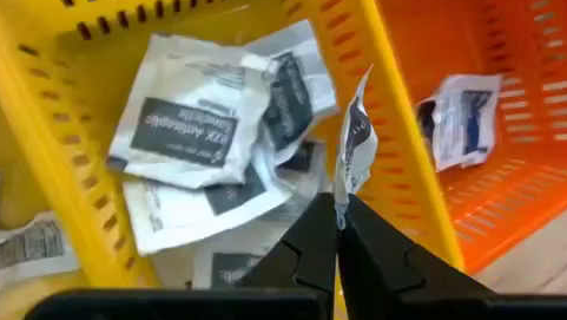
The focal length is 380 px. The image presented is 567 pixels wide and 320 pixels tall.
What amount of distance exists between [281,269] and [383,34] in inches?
3.82

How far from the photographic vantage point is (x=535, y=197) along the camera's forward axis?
175 millimetres

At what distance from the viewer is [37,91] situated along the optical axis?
10.5cm

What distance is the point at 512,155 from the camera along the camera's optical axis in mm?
215

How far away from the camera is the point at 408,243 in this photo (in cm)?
7.5

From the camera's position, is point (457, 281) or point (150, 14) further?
point (150, 14)

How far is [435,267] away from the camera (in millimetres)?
65

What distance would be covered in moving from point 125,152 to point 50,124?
0.115 feet

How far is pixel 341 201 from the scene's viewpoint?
9.9 cm

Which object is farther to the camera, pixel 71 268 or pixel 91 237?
pixel 71 268

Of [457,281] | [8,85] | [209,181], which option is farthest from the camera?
[209,181]

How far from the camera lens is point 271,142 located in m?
0.138

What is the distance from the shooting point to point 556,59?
18.3 cm

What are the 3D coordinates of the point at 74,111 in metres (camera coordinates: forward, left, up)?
(0.132, 0.071, 0.016)

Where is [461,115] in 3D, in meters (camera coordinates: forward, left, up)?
(0.194, -0.093, 0.023)

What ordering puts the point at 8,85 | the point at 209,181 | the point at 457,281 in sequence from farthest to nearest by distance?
the point at 209,181
the point at 8,85
the point at 457,281

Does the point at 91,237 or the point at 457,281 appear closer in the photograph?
the point at 457,281

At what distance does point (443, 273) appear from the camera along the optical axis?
63 millimetres

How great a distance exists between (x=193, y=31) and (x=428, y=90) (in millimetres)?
126

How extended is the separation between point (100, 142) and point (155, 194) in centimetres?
3.2

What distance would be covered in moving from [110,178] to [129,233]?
2.0cm

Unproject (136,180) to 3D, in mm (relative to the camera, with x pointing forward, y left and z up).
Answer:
(137, 52, -7)

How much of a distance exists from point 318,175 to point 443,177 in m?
0.097
